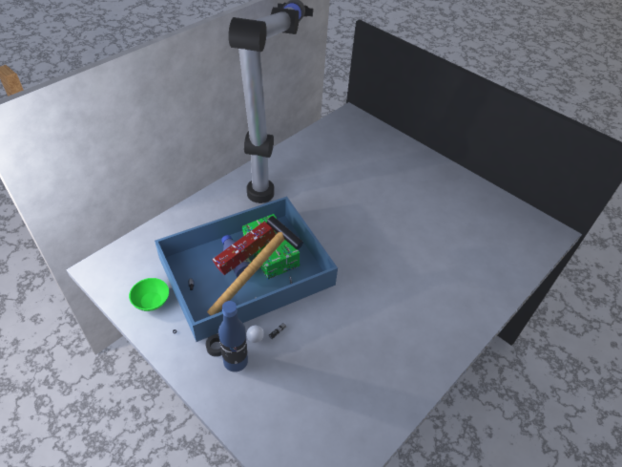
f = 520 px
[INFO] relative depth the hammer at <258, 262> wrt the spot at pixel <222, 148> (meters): -0.53
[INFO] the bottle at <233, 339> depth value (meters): 1.13
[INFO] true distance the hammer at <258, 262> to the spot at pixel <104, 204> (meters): 0.59
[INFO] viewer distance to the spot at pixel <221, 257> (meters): 1.37
